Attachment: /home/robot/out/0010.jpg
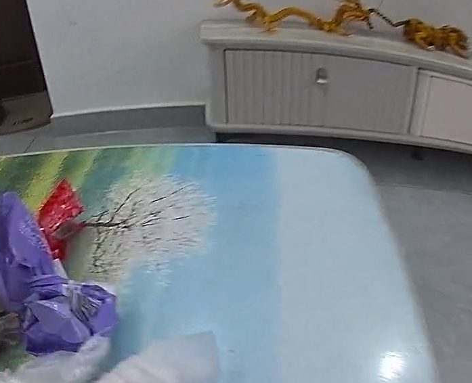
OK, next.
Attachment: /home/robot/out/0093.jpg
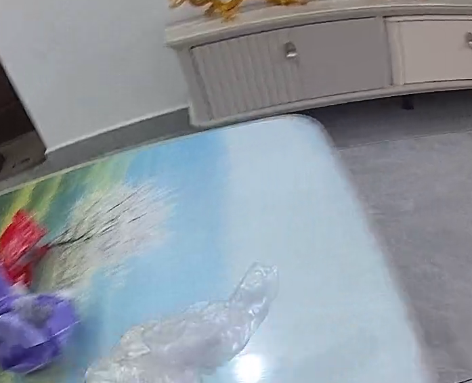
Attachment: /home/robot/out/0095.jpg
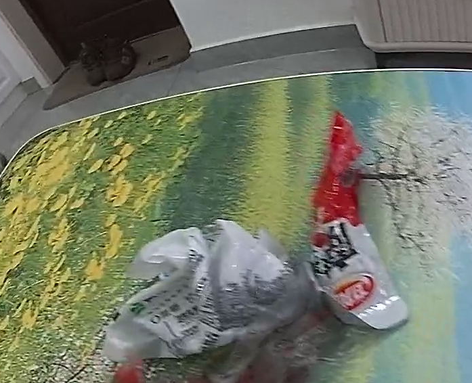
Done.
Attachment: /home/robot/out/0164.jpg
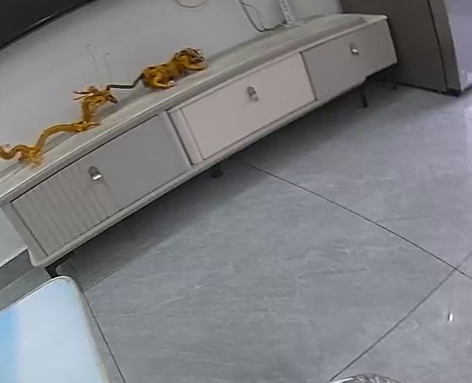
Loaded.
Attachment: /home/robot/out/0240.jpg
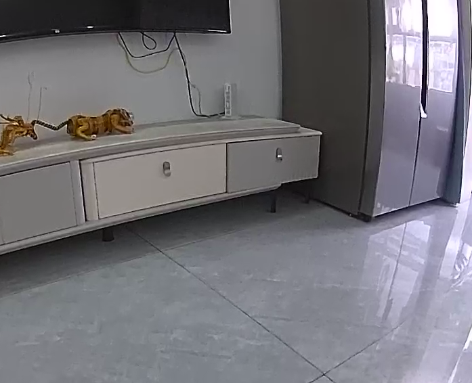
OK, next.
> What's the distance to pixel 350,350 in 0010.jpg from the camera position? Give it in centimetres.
21.4
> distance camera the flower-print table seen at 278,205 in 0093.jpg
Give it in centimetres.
28.8
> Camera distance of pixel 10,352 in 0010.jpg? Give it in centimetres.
20.2
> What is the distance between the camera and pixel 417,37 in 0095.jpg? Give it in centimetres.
101.6
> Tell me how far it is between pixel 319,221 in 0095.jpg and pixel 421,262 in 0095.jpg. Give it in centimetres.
5.5
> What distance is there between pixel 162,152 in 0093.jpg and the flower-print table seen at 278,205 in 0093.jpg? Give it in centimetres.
14.8
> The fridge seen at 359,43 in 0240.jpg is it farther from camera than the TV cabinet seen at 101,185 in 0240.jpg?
Yes.
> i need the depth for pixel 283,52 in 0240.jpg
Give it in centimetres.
215.0
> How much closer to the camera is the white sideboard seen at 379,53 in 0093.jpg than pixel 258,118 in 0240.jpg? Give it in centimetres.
93.4
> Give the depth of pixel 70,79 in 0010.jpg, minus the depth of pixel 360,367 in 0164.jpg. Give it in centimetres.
67.9
